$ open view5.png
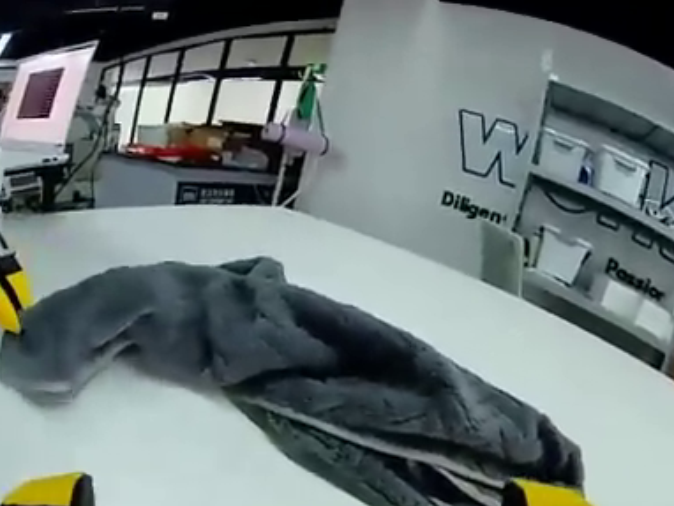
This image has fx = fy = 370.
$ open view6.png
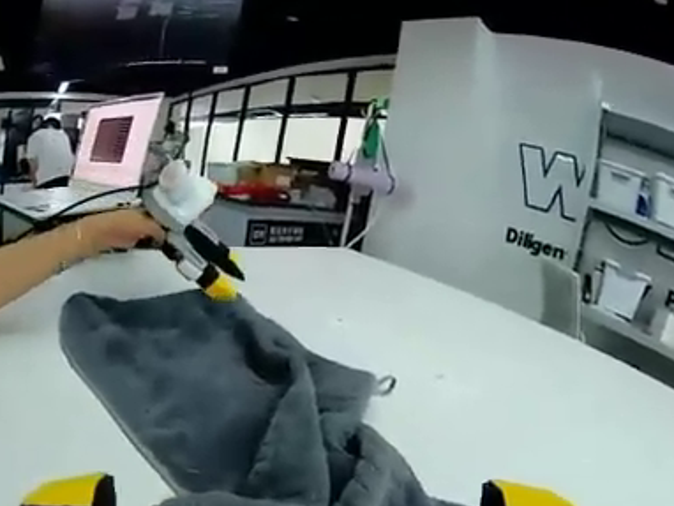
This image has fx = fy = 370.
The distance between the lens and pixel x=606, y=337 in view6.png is 1.9m.
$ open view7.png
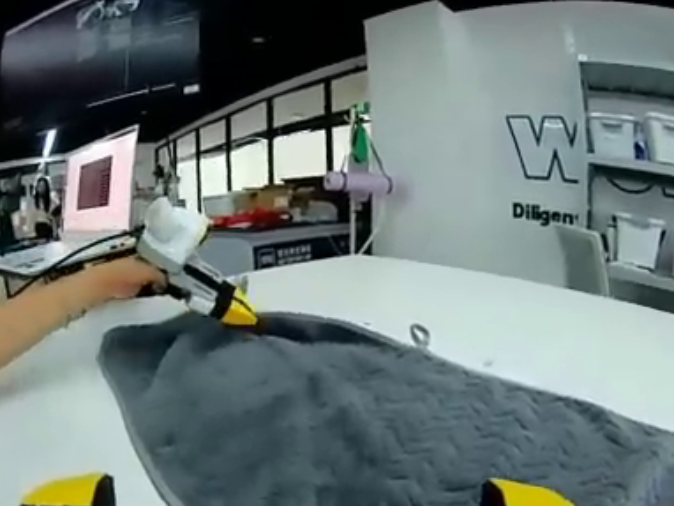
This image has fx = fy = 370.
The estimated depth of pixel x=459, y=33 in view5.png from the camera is 2.4m.
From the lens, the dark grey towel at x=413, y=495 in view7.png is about 0.2m away.
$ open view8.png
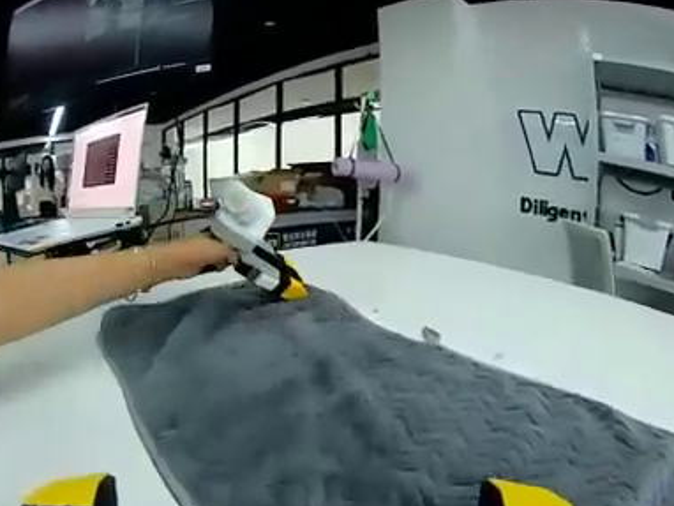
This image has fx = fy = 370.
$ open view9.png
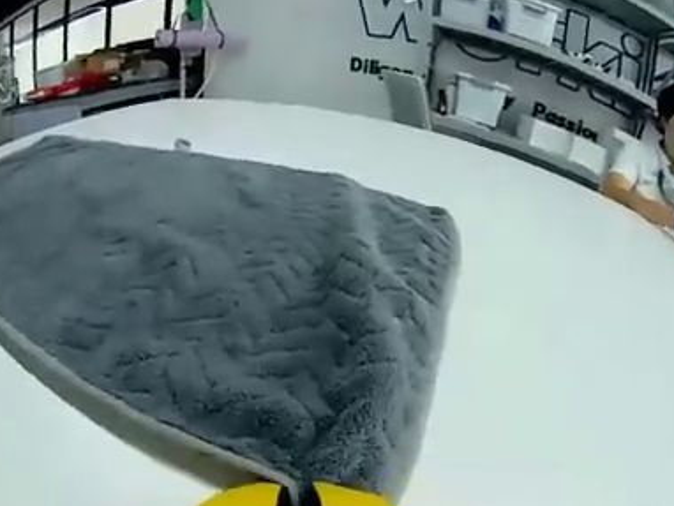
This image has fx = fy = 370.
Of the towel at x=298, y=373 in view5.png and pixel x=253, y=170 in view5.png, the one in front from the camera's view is the towel at x=298, y=373 in view5.png.
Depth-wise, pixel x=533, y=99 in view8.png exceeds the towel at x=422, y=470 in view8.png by 2.0m.
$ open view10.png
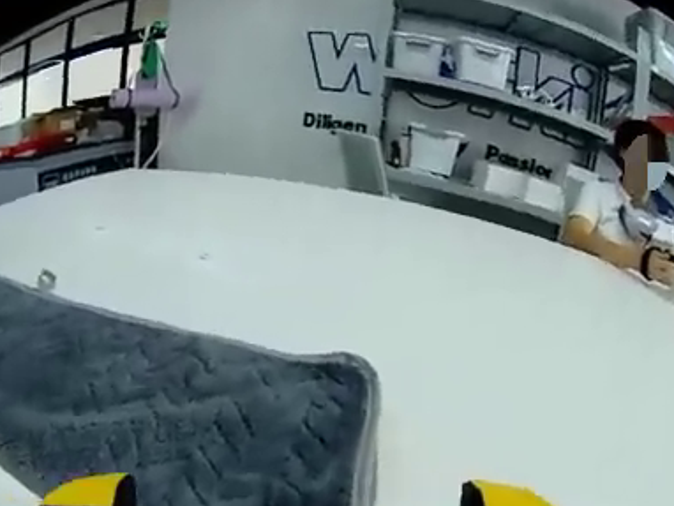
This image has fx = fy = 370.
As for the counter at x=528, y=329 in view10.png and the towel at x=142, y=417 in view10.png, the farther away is the counter.
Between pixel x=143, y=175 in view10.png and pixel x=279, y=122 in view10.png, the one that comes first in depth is pixel x=143, y=175 in view10.png.
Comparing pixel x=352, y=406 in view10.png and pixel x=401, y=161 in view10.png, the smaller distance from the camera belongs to pixel x=352, y=406 in view10.png.
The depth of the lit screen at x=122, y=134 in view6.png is 0.7m.
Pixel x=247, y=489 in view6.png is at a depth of 0.2m.
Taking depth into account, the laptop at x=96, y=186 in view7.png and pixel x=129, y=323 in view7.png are 0.4m apart.
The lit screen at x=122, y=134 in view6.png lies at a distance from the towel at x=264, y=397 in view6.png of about 0.7m.
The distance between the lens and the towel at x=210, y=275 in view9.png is 0.2m.
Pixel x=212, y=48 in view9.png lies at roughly 2.2m from the camera.
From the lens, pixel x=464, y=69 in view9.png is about 2.2m away.
